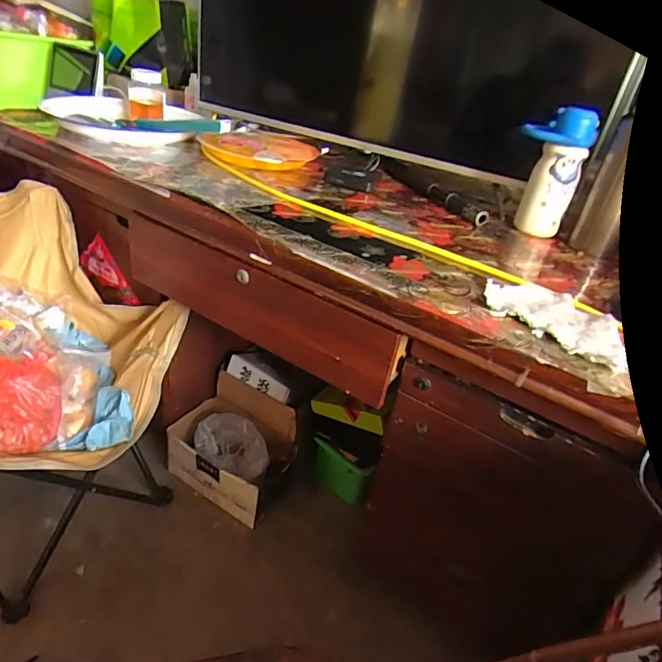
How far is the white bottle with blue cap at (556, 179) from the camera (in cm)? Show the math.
Edges: (570, 106), (520, 232)
Physical span ~ 24.9 cm
Span in the image = sqrt((570 - 520)**2 + (232 - 106)**2) = 136 px
Focal length ~ 470 px
Depth = focal length * physical span / span in the image = 470 * 24.9 / 136 = 86.1 cm
